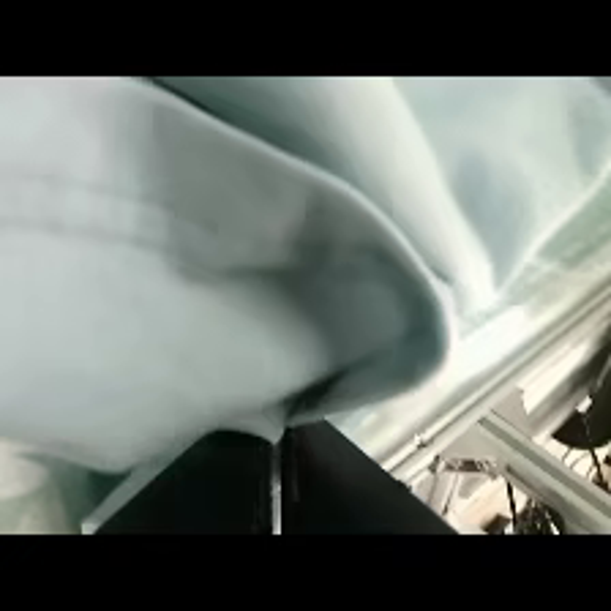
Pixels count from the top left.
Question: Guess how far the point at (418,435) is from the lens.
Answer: 0.355 m

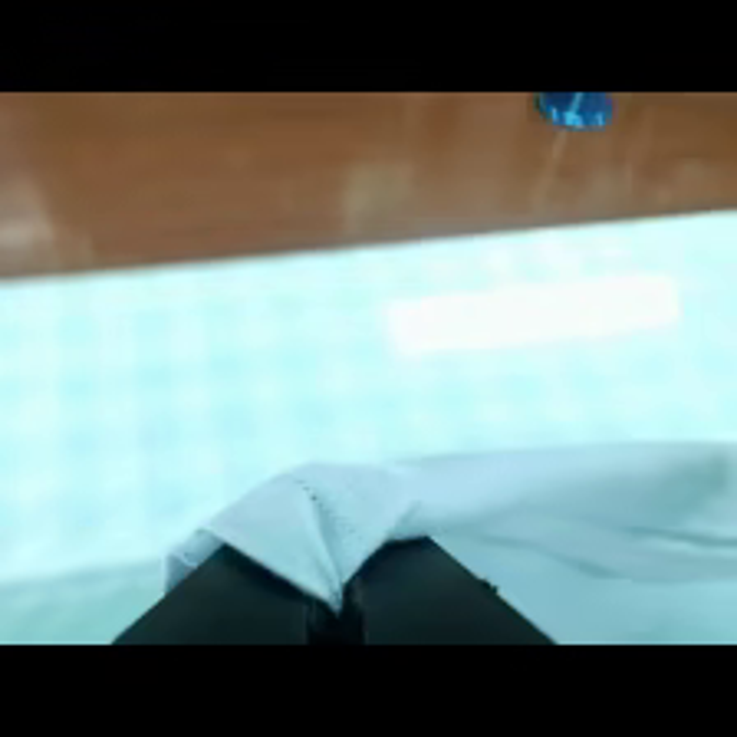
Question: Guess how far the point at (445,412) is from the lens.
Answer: 0.824 m

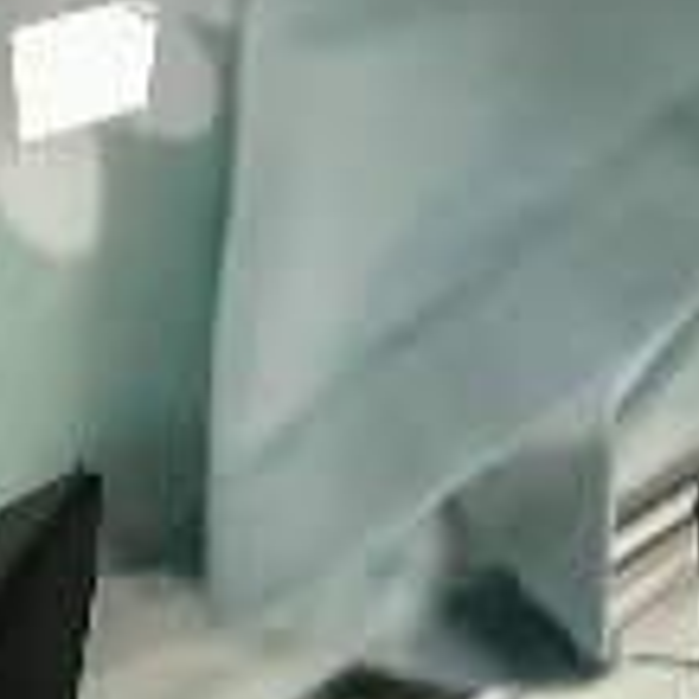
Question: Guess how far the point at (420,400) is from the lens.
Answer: 0.267 m

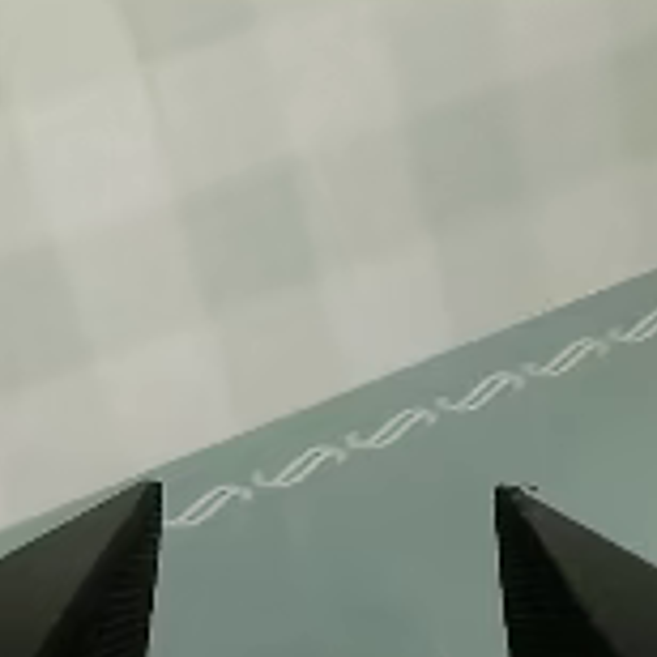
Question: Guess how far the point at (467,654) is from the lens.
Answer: 0.376 m

